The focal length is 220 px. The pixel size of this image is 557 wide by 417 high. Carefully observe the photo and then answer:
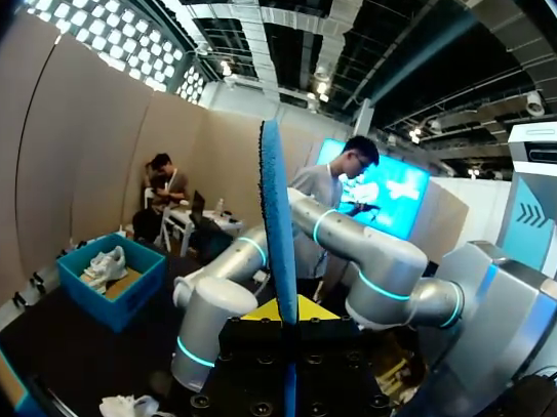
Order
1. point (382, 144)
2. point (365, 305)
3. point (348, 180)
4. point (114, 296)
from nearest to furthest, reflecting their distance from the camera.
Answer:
point (365, 305) → point (114, 296) → point (348, 180) → point (382, 144)

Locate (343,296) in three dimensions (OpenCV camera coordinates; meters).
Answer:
(0.493, 0.683, 1.528)

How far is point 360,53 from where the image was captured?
387.5 cm

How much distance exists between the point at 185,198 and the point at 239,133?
99.3cm

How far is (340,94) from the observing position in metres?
6.097

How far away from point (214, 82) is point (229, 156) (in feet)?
19.472

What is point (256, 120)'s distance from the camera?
242.1 centimetres

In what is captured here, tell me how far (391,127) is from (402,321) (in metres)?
7.421

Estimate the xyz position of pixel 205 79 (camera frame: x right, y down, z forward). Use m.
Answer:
(-2.647, -4.568, 6.413)

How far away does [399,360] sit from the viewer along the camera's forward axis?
63.20 inches

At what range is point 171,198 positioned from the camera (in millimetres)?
2201

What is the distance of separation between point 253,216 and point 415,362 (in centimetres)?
242.8

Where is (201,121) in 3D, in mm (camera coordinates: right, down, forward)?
(-1060, -1185, 2665)

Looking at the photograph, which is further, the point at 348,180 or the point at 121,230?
the point at 121,230

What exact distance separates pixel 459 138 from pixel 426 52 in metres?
3.555

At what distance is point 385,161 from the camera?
171.7cm

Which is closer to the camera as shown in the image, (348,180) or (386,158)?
(386,158)

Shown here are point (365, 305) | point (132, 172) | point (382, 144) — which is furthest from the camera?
point (382, 144)

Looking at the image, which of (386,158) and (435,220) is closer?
(386,158)

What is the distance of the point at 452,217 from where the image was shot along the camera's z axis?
2.094 m

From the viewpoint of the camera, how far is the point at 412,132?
5.771 m

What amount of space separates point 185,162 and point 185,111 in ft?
2.318

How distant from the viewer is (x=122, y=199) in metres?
2.061
